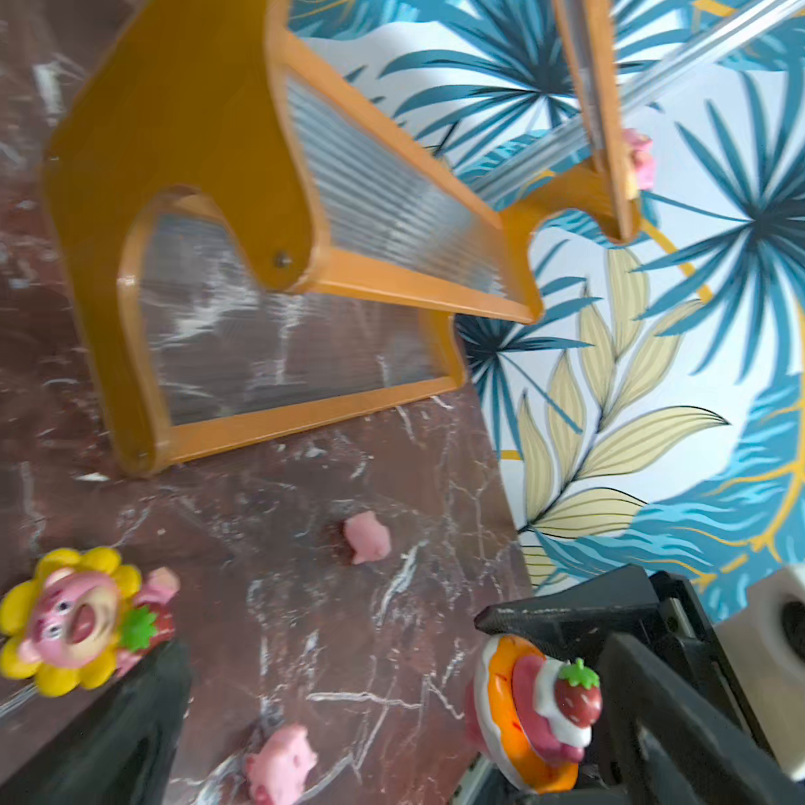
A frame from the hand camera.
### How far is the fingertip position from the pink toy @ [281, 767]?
around 0.225 m

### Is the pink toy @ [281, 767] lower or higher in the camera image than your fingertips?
lower

